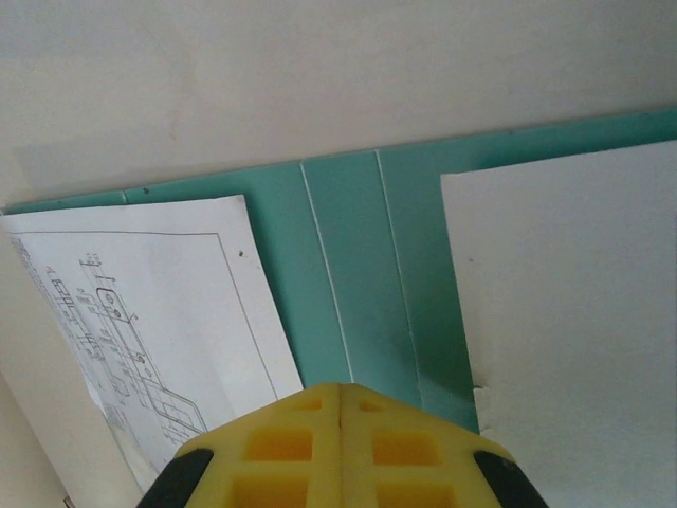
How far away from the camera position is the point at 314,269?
10.4 centimetres

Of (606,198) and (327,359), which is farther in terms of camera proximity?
(327,359)

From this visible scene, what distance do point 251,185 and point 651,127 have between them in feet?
0.265

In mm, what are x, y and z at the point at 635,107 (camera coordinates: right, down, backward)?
(40, -19, -55)

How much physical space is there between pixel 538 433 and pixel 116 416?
0.850 ft

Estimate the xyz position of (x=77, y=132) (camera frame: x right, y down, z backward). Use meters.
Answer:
(-0.093, -0.044, -0.149)

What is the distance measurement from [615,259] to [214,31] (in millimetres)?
91

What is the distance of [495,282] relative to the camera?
0.076 metres

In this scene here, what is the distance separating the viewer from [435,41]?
0.066 metres

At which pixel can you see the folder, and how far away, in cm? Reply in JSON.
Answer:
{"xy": [350, 243], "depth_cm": 9.4}

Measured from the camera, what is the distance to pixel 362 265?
0.309 ft

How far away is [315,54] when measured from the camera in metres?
0.080

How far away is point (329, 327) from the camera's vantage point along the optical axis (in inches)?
4.28

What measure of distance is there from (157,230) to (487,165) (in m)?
0.109

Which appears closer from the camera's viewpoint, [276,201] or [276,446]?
[276,446]

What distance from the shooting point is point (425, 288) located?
0.282 feet

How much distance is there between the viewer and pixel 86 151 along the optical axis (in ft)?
0.493

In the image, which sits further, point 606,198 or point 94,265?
point 94,265

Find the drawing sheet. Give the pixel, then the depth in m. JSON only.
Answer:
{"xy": [159, 307], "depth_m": 0.160}
